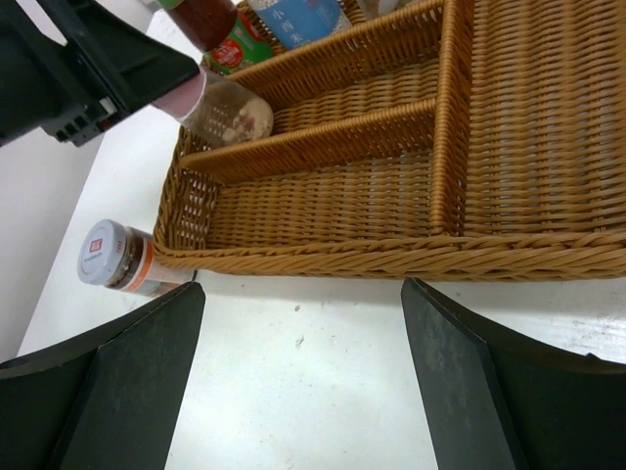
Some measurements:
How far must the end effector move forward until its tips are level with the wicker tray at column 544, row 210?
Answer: The wicker tray at column 544, row 210: 7.5 centimetres.
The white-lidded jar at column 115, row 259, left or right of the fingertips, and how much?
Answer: Just about 17.0 centimetres left.
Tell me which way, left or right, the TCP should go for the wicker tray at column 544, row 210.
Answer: Pretty sure it's right.
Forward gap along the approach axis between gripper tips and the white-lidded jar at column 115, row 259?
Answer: The white-lidded jar at column 115, row 259: 12.3 centimetres.
